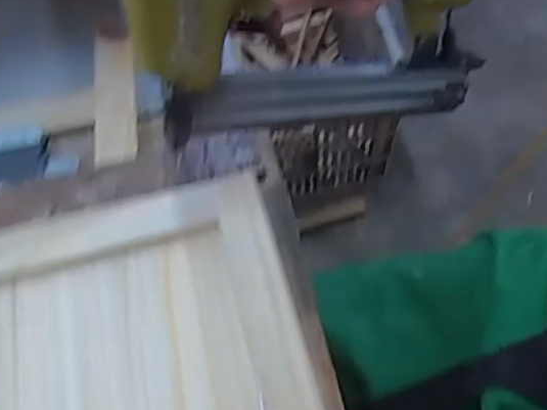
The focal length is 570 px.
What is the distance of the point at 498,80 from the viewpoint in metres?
1.156

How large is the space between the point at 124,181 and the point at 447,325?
0.820ft

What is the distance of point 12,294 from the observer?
1.205 feet

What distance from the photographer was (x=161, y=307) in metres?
0.369

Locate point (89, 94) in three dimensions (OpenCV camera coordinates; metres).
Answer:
(-0.129, -0.082, 0.425)

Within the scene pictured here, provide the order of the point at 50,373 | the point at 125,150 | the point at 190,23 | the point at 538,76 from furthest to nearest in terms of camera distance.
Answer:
the point at 538,76 → the point at 125,150 → the point at 50,373 → the point at 190,23

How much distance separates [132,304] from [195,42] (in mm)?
171

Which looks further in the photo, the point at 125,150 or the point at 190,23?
the point at 125,150

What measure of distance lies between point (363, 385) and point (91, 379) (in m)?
0.178

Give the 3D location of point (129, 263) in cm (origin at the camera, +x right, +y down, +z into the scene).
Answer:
(-8.5, 3.3, 37.2)

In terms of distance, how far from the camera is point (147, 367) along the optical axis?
0.362 metres

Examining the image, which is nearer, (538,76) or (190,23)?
(190,23)

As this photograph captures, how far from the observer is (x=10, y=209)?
1.265 feet

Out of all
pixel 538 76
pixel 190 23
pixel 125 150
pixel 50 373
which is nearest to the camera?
pixel 190 23

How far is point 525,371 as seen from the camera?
375 millimetres

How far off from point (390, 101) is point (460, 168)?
855 mm

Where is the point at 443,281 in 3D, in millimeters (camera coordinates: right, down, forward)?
(139, 60, 456)

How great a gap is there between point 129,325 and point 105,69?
0.187 m

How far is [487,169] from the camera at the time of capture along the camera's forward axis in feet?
3.822

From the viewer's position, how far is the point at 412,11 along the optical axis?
316mm

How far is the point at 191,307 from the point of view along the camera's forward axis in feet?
1.202

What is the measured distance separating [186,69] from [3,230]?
0.167 metres
